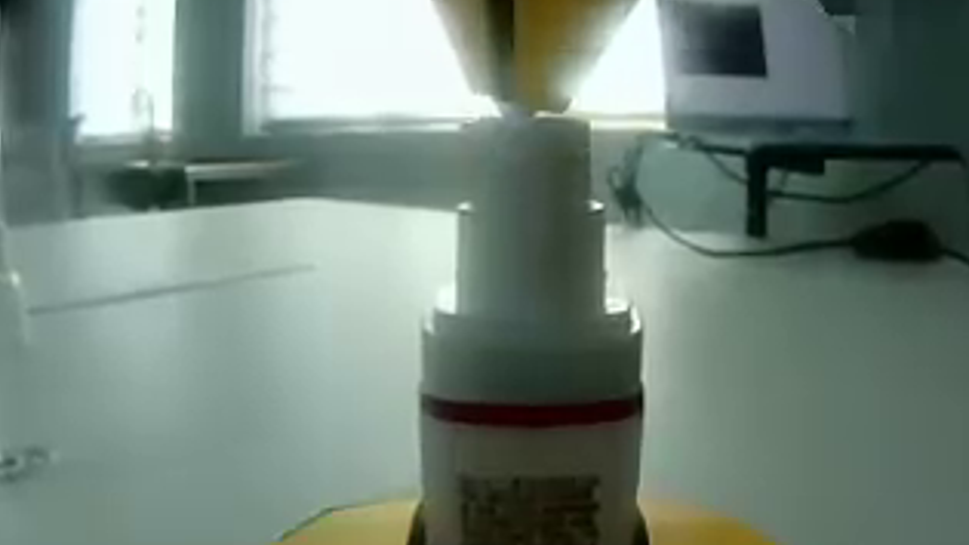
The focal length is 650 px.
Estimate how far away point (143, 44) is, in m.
2.933
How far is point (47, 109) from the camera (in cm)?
362.2
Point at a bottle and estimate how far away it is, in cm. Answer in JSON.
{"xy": [530, 407], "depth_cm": 7.4}
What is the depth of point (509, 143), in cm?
7.6
